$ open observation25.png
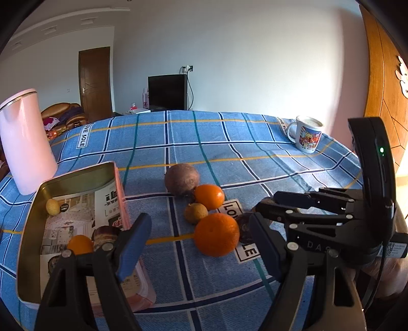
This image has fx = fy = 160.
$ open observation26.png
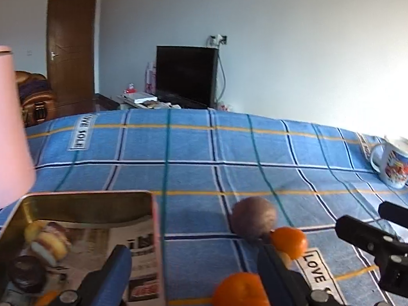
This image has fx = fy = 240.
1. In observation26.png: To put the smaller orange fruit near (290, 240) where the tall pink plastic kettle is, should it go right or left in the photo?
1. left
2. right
1
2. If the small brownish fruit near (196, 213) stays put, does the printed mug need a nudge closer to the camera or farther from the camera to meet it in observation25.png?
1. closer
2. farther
1
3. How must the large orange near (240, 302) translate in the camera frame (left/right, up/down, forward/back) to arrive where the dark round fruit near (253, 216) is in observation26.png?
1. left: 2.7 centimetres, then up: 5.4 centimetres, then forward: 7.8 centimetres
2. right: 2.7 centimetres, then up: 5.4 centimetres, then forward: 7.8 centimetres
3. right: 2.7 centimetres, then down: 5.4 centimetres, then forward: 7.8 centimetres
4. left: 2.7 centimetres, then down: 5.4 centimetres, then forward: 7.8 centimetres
2
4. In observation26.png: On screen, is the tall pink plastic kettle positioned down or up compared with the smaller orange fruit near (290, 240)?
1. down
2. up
2
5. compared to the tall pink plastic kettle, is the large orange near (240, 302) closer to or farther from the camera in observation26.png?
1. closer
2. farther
1
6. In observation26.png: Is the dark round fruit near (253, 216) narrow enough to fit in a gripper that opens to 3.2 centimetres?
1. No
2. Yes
1
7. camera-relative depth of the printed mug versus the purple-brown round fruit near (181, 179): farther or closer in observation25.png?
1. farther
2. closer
1
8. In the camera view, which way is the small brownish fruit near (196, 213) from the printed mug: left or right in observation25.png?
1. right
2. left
2
